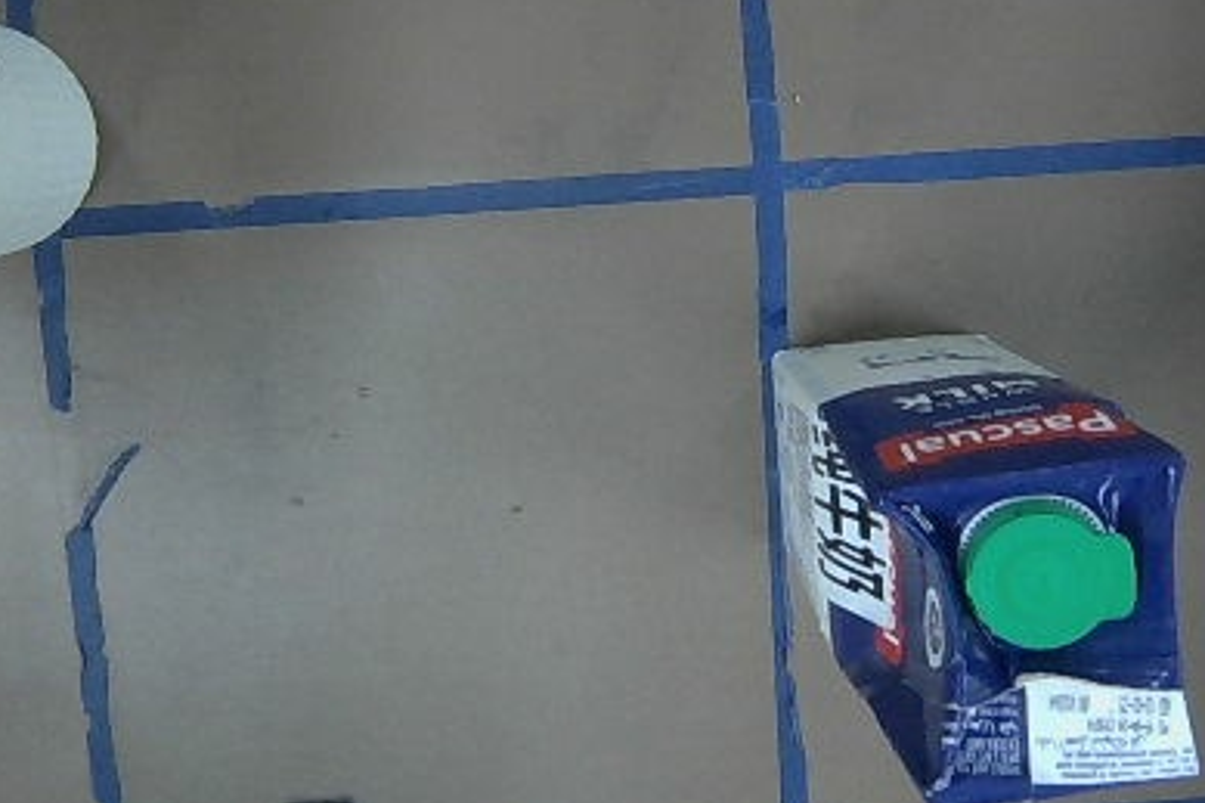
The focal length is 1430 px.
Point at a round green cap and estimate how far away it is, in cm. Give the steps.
Position in the image: (1051, 568)
Opposite edges: (966, 592), (1132, 550)
Span in pixels = √((1132 - 966)² + (592 - 550)²) = 171 px
Actual span ≈ 3.6 cm
Depth = focal length × actual span / span in pixels = 1430 × 3.6 / 171 = 30.1 cm
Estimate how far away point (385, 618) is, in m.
0.509
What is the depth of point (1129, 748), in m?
0.309
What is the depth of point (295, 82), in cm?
48.4
